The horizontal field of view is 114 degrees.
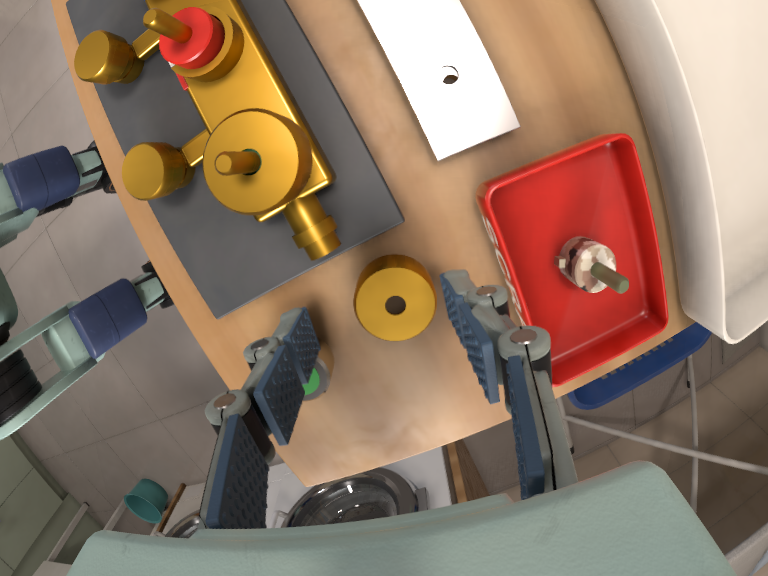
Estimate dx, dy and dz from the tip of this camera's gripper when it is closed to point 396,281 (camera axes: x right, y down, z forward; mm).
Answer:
(10, -22, 60)

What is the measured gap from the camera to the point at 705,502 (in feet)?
2.89

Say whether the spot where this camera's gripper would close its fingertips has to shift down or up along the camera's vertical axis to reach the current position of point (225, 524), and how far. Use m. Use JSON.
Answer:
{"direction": "down", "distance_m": 0.034}

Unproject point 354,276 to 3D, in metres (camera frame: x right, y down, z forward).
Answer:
(-0.020, -0.008, 0.255)

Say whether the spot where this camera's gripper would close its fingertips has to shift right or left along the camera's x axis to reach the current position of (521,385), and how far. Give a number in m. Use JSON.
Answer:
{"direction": "right", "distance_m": 0.037}

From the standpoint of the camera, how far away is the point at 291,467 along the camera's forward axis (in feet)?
1.03

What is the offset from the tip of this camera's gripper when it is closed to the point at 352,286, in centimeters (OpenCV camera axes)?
(-1.8, -2.0, 8.8)

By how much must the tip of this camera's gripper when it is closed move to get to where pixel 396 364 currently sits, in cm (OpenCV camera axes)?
(1.2, 3.7, 10.7)

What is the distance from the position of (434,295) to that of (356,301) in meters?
0.05

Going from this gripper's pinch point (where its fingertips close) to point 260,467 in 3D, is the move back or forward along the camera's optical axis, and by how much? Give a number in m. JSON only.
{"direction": "back", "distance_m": 0.061}

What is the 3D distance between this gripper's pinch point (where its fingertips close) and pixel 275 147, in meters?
0.10

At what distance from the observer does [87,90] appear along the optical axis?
206mm

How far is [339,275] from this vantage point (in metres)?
0.26

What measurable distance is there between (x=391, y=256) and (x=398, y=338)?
5.2 cm

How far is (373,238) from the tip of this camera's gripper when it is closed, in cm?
9.2

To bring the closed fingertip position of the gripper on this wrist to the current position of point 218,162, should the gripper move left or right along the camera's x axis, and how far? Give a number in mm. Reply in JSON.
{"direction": "left", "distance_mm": 63}

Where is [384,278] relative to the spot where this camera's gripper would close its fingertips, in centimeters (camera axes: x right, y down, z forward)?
(0.3, -2.4, 6.0)

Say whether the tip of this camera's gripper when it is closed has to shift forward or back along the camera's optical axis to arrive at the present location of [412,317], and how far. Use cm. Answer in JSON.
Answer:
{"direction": "forward", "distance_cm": 6.8}

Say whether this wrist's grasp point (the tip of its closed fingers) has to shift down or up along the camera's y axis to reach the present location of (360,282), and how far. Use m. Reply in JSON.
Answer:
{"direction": "up", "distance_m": 0.022}

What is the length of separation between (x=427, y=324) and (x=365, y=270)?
52mm
